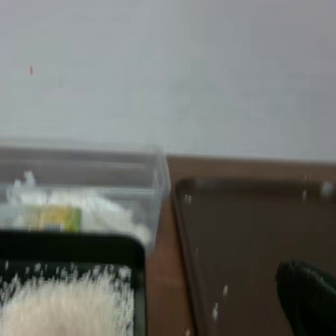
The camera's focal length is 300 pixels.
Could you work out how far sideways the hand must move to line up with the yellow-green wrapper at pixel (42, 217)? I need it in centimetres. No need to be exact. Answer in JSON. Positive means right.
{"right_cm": -10}

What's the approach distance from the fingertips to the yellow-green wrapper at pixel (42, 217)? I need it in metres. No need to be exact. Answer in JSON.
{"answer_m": 0.22}

